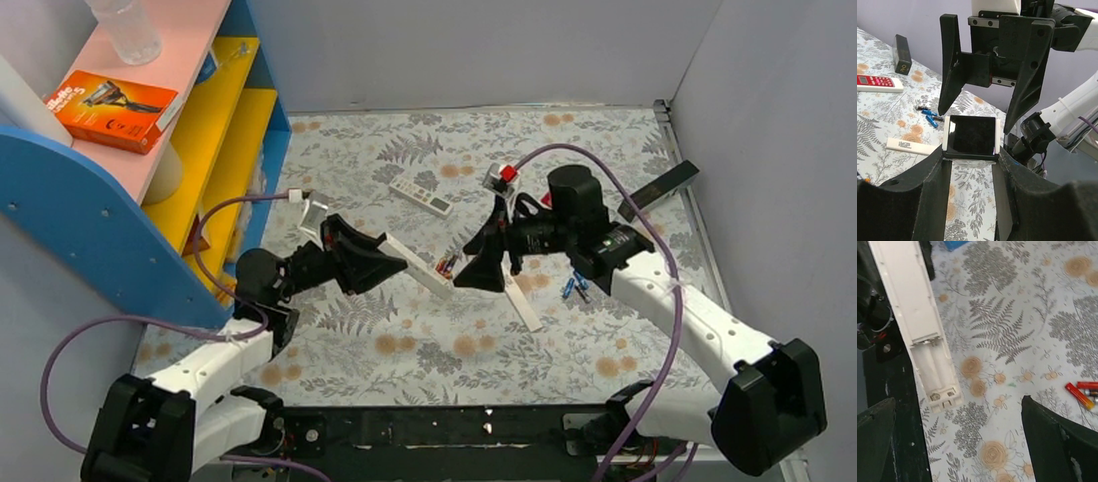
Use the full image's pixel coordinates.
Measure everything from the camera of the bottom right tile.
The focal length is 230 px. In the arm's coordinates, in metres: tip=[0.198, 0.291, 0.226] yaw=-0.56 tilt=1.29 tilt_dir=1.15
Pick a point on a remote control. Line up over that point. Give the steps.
Remote control: at (921, 329)
Spot straight below the gripper: (1023, 438)
Error right in the image: about -0.019 m
Error up in the image: about 0.049 m
Image right, in the arm's axes = (cos(yaw), sin(yaw)) = (cos(-0.56), sin(-0.56)) = (0.847, -0.531)
Image up, in the arm's axes = (-sin(yaw), cos(yaw)) = (0.531, 0.847)
Move = error right * image right + error up * image up = -0.019 * (0.847, -0.531) + 0.049 * (0.531, 0.847) = (0.010, 0.052) m
Target = tip + move = (0.198, 0.291) + (0.010, 0.052) = (0.208, 0.343) m
Length of the move = sqrt(0.010^2 + 0.052^2) = 0.053 m
Lined up already (within 0.02 m)? 0.053 >= 0.02, so no
